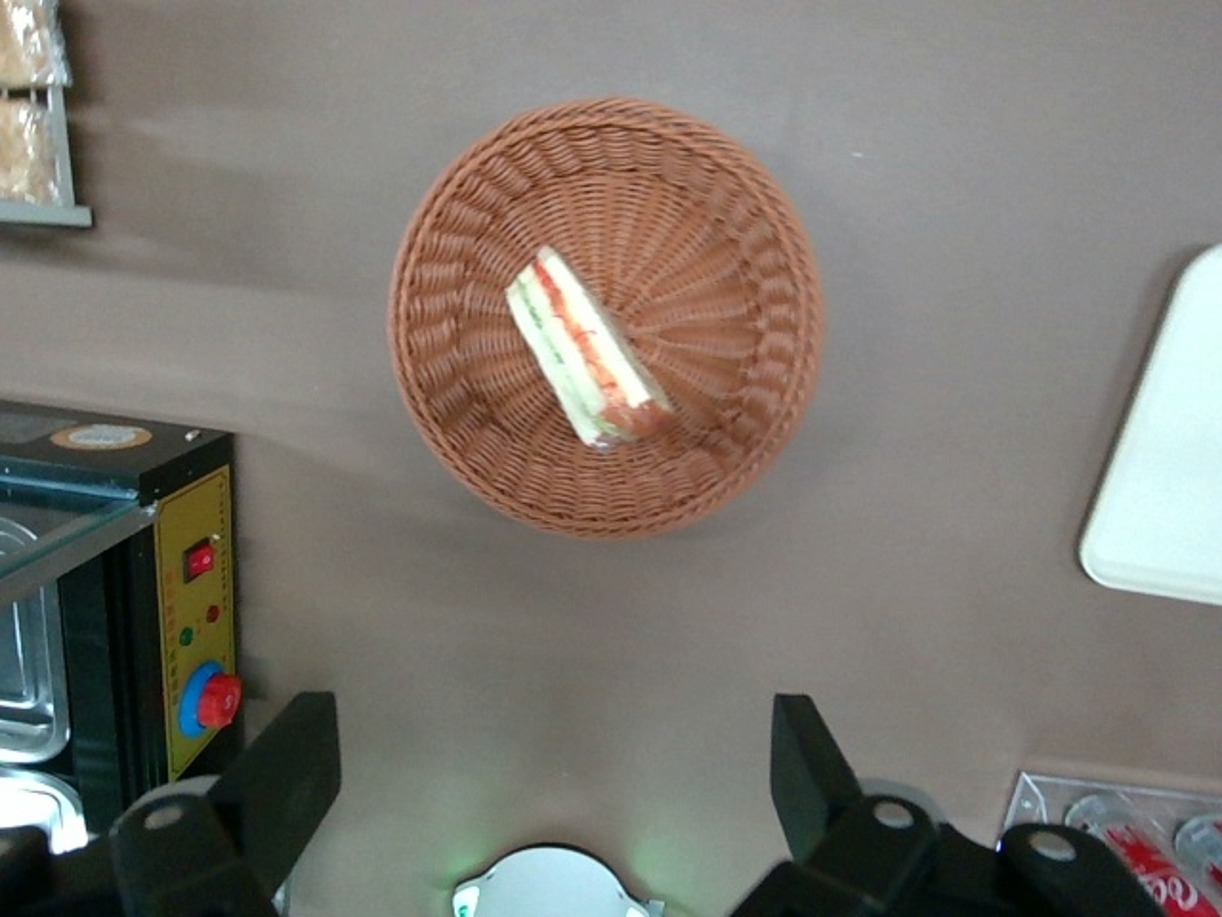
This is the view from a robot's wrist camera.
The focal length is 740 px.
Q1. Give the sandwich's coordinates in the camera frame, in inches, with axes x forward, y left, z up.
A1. (18.3, 0.8, 3.0)

